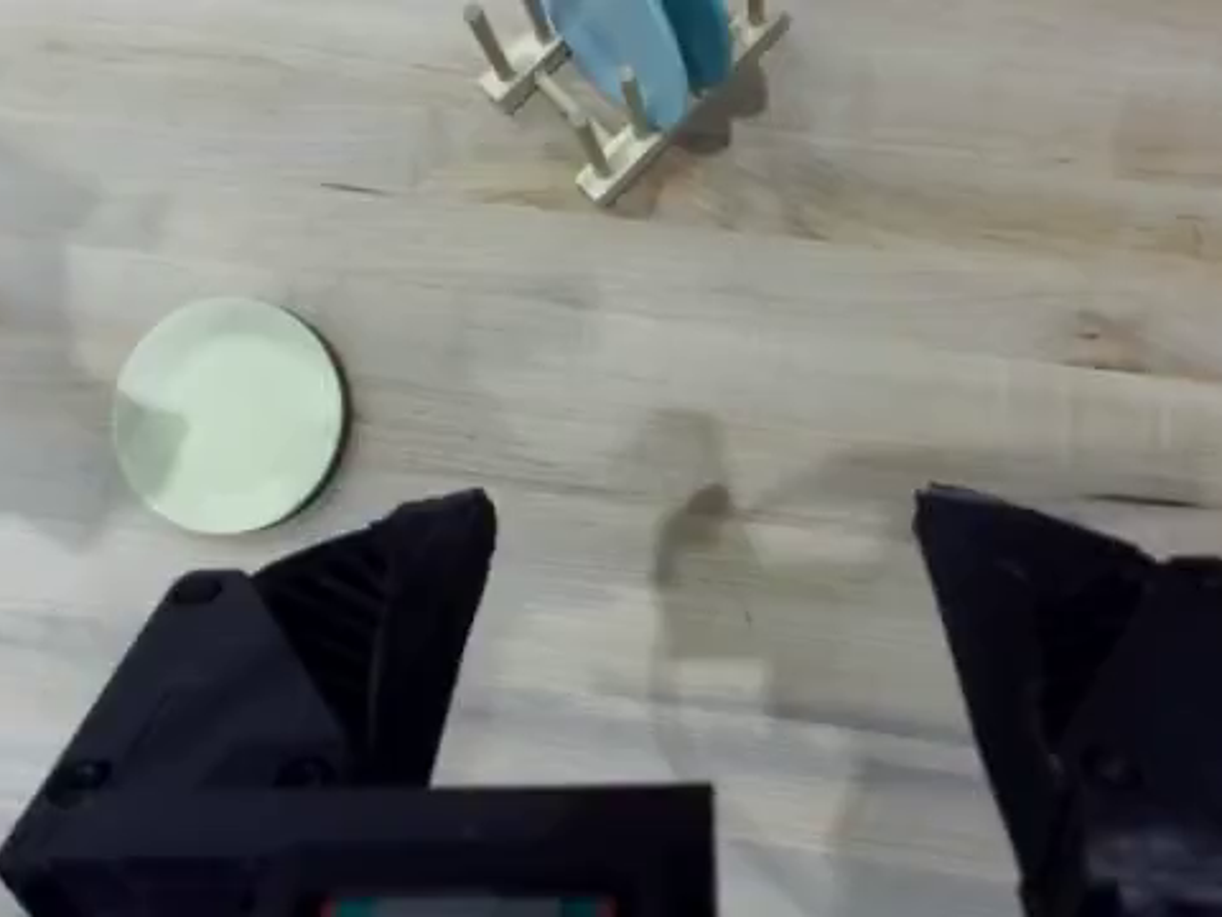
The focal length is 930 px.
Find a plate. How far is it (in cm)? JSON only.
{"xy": [230, 416], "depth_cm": 45.5}
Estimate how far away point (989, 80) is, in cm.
44.4
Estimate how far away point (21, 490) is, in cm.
46.1
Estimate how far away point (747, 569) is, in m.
0.435
